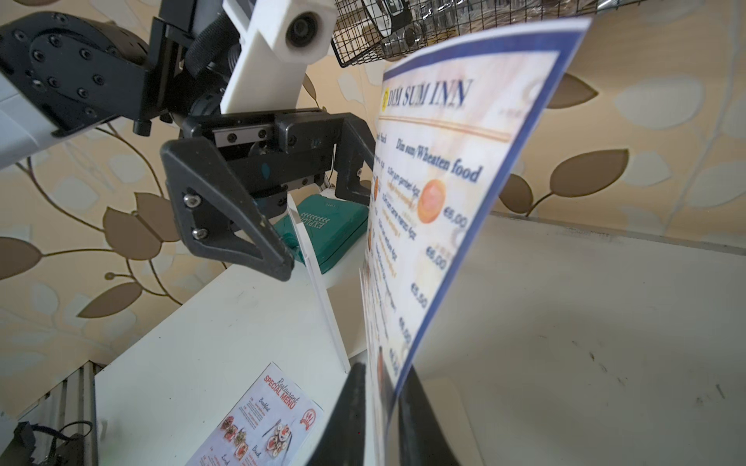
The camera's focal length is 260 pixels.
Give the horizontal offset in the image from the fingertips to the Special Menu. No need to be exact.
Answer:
17 centimetres left.
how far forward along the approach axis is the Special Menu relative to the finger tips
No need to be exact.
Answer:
16 centimetres.
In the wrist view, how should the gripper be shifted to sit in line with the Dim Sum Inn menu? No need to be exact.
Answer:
2 centimetres right; 6 centimetres up.
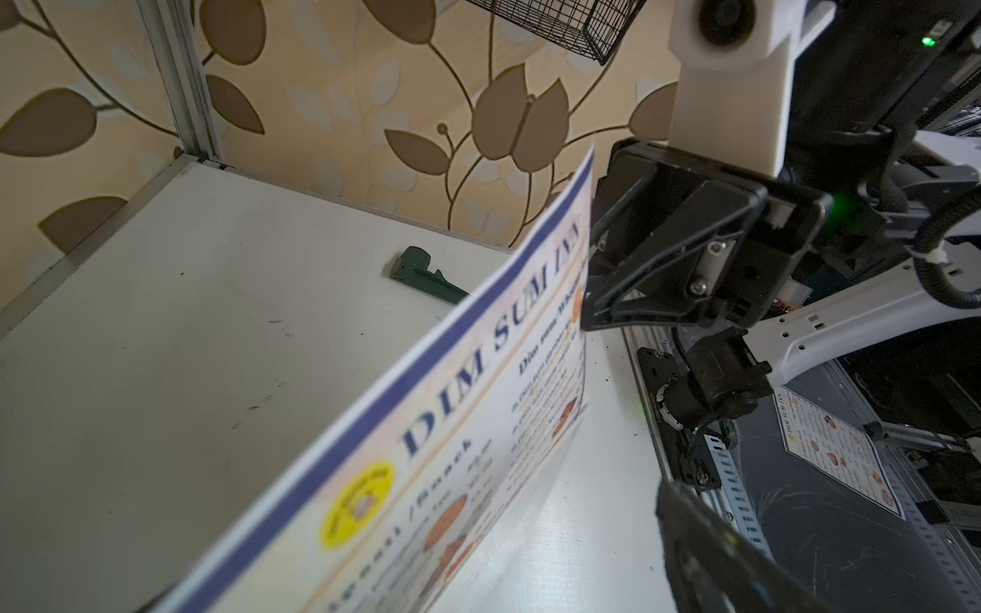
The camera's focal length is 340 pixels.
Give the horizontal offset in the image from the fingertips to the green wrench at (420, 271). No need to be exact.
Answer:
10 centimetres left.
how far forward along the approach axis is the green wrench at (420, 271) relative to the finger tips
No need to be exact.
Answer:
39 centimetres.
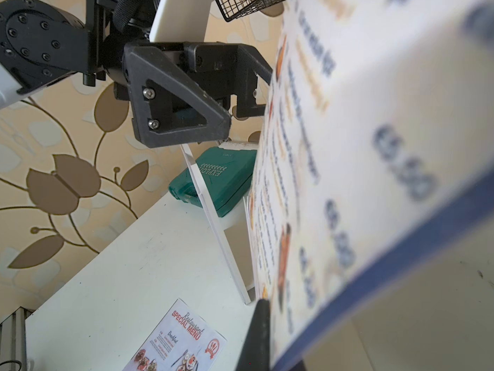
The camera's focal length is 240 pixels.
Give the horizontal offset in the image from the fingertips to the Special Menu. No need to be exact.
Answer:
15 centimetres left.
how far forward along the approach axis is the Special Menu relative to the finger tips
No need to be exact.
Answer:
15 centimetres.
